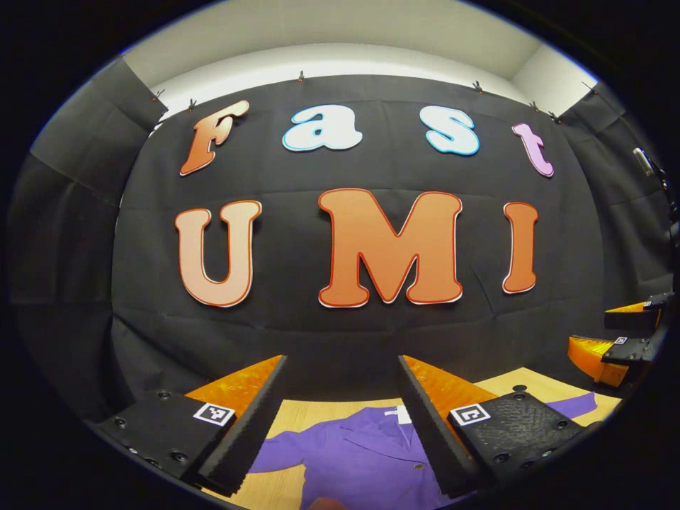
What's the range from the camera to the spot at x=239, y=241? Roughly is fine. Around 0.58 metres.
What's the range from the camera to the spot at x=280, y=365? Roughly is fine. Around 0.13 metres.
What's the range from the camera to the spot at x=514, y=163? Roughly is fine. Around 0.55 metres.
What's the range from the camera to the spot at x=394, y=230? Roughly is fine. Around 0.56 metres.
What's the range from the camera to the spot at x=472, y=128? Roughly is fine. Around 0.56 metres.
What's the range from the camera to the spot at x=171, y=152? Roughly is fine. Around 0.62 metres.
